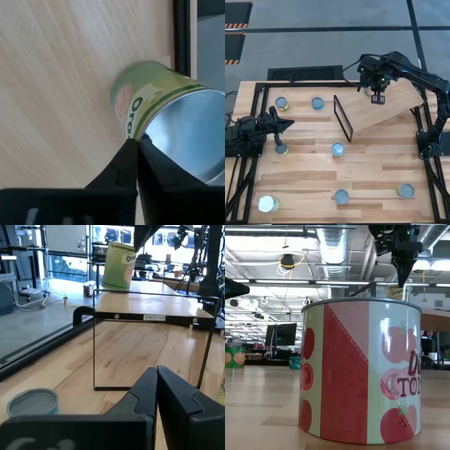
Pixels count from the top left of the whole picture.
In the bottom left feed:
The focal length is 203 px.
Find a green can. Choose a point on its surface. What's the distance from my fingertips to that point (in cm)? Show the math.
Where the fingertips would meet: pixel (155, 375), depth ≈ 11.0 cm
Green can: pixel (119, 265), depth ≈ 43.2 cm
Ahead = object depth - fingertip depth = 43.2 - 11.0 = 32.2 cm
Right of the fingertips ≈ -4.7 cm
Down from the fingertips ≈ -17.7 cm
Straight-line distance = sqrt(ahead^2 + right^2 + down^2) = sqrt(32.2^2 + (-4.7)^2 + (-17.7)^2) = 37.0 cm
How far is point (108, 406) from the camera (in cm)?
33.2
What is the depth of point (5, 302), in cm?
319.7
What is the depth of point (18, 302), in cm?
354.9
